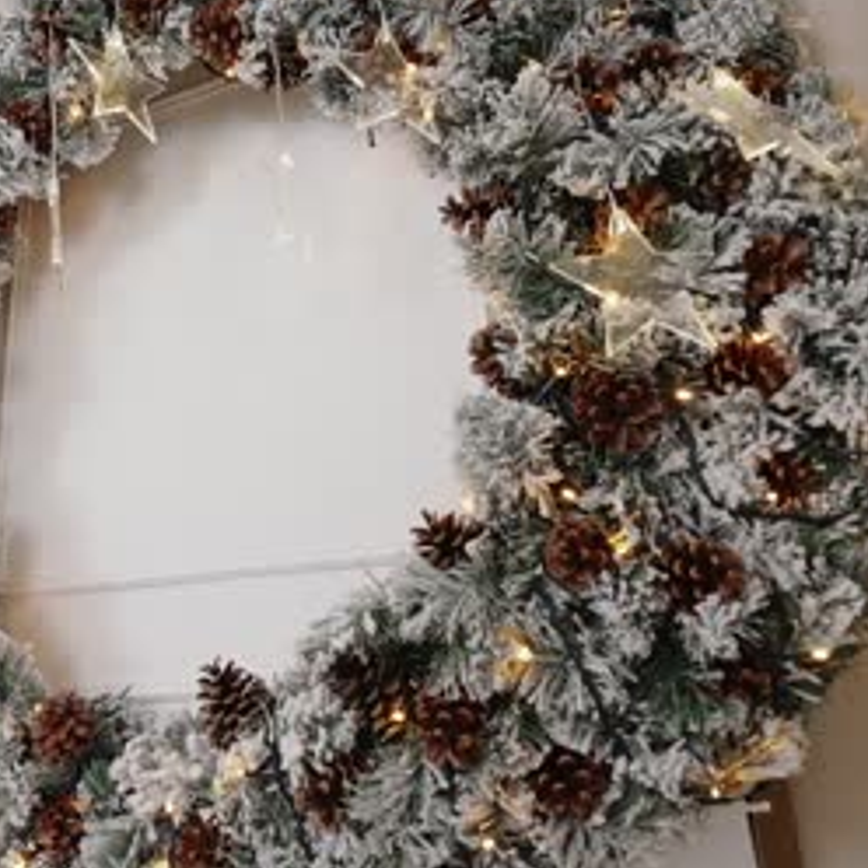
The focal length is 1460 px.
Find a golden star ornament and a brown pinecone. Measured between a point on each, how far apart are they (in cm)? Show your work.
Golden star ornament: at (635, 288), depth: about 92.7 cm
Brown pinecone: at (617, 411), depth: about 90.5 cm
Gap in the image plane: about 8.0 cm
Depth gap = 92.7 - 90.5 = 2.2 cm
Total distance = sqrt(gap in the image plane^2 + depth gap^2) = sqrt(8.0^2 + 2.2^2) = 8.3 cm
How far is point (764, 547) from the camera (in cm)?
87.0
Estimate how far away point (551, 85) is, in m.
0.981
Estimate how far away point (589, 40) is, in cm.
99.1
